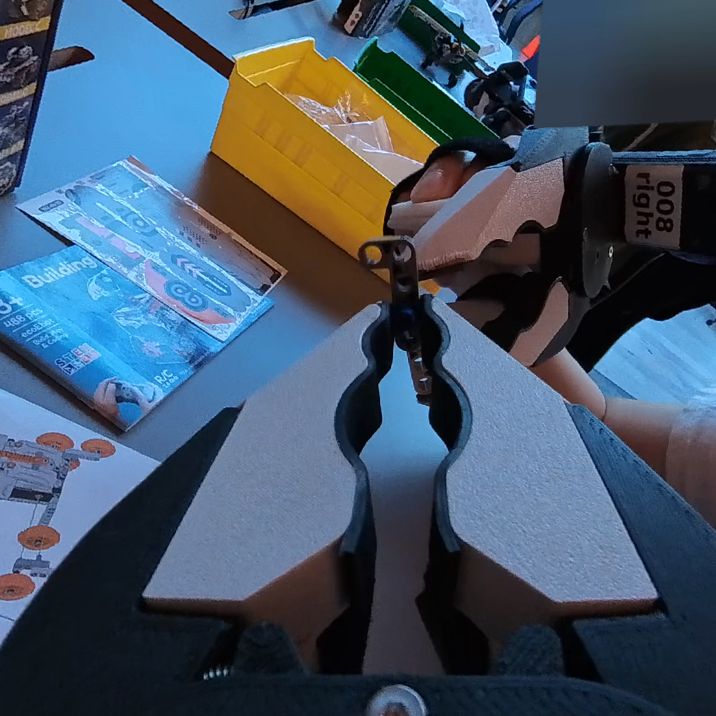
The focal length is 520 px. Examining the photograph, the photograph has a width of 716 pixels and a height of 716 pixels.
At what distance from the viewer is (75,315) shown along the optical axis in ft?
1.177

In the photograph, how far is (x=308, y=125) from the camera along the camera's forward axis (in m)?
0.510

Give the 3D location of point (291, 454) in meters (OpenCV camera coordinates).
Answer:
(-0.010, 0.016, 0.087)

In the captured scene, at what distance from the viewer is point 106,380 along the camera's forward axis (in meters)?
0.341

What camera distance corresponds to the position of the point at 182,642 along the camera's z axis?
0.207 feet

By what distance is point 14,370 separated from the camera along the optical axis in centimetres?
32.1

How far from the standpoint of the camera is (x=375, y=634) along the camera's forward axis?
1.092 ft

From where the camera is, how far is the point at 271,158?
54.8cm

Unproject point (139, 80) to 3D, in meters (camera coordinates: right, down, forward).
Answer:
(-0.224, -0.292, 0.577)

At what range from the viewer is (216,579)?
69 mm

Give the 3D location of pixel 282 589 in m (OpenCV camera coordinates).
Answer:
(-0.009, 0.029, 0.068)

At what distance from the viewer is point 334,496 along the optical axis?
0.258 ft

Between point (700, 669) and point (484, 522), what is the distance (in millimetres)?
29
